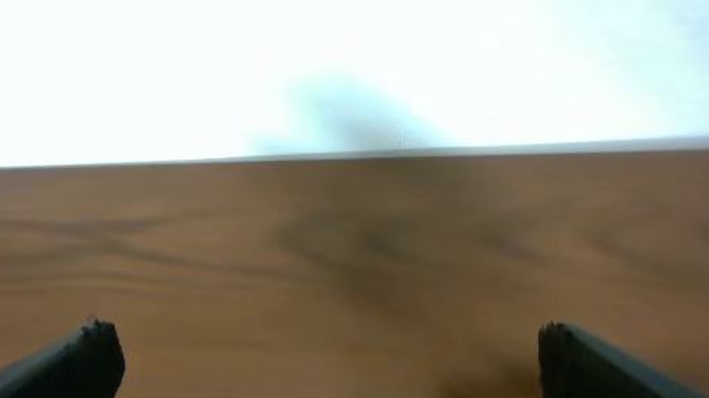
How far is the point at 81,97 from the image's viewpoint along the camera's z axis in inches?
16.66

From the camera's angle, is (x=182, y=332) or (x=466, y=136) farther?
(x=466, y=136)

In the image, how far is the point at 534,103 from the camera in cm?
42.9

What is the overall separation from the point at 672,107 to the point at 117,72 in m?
0.52

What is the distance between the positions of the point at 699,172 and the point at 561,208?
143 millimetres

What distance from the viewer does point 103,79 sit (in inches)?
15.91

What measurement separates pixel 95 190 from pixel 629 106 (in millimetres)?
557

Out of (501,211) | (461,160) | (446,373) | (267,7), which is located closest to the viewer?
(267,7)

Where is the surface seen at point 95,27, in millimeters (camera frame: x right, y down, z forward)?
(-217, -143, 356)

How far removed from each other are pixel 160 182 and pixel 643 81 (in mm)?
484

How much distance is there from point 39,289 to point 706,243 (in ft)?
2.06

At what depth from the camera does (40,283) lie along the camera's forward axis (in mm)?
431

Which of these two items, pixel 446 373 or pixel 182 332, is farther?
pixel 182 332

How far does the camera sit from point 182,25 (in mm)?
355

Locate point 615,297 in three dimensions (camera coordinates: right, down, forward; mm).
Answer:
(219, 83, 395)

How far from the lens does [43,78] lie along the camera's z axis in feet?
1.32

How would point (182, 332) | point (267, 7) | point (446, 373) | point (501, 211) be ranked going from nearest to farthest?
1. point (267, 7)
2. point (446, 373)
3. point (182, 332)
4. point (501, 211)

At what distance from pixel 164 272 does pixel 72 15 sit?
24.0 centimetres

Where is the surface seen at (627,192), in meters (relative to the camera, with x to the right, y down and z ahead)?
(0.262, -0.007, 0.448)

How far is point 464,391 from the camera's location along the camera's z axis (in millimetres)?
361

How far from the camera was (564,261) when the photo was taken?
415 millimetres

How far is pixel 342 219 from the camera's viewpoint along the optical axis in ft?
1.48

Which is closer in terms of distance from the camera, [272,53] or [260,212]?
[272,53]
